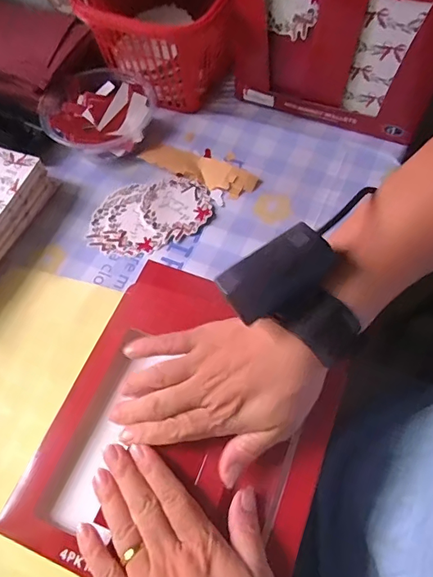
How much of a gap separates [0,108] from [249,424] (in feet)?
1.432

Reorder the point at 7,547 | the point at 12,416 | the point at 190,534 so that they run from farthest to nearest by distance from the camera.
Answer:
the point at 12,416 > the point at 7,547 > the point at 190,534

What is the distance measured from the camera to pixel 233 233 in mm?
418

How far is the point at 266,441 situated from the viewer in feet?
0.964

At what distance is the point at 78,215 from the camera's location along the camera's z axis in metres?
0.434

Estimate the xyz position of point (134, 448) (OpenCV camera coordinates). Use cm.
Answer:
(-5.8, 11.3, 31.0)

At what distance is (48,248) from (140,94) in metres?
0.189

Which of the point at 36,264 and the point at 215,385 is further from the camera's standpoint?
the point at 36,264

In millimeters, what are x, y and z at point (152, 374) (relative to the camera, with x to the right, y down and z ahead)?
(-46, 62, 316)

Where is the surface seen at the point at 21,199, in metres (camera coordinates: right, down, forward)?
(-0.181, -0.082, 0.407)

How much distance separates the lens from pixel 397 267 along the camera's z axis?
0.980 ft

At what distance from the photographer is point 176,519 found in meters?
0.280

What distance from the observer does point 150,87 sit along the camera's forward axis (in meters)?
0.481

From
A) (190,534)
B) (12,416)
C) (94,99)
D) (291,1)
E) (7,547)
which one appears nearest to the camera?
(190,534)

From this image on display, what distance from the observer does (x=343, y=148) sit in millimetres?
460

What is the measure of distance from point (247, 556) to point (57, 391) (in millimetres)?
196

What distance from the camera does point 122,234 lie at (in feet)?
1.378

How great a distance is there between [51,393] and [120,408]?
0.074 meters

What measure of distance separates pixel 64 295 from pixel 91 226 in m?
0.076

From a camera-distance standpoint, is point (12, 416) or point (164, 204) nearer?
point (12, 416)

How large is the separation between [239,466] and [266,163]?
0.993 feet

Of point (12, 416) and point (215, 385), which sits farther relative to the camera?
point (12, 416)

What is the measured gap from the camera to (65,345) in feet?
1.248
